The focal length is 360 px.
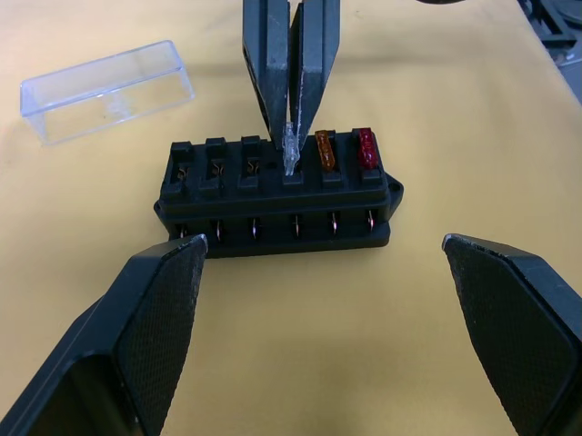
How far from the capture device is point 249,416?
108 millimetres

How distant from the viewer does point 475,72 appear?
0.210m

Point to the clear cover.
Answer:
[107, 88]

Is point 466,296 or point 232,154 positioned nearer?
point 466,296

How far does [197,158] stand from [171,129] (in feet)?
0.198

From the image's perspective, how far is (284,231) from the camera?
0.149 m

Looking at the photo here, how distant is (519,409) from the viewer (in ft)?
0.228

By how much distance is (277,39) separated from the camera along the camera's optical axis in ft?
0.397

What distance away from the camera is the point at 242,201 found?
0.453 ft

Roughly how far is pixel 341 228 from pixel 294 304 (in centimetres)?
3.7

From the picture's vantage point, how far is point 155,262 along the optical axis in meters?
0.072

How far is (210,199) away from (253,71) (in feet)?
0.165

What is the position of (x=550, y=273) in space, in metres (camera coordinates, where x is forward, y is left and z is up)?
(0.068, -0.051, -0.011)

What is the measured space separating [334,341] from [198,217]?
7.0 centimetres

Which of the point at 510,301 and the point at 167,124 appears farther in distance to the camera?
the point at 167,124

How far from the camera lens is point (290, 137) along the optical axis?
0.441 ft

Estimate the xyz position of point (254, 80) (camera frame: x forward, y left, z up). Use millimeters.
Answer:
(131, 13, 51)

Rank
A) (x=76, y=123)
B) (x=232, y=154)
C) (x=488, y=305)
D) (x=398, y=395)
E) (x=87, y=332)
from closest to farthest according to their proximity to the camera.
(x=87, y=332), (x=488, y=305), (x=398, y=395), (x=232, y=154), (x=76, y=123)
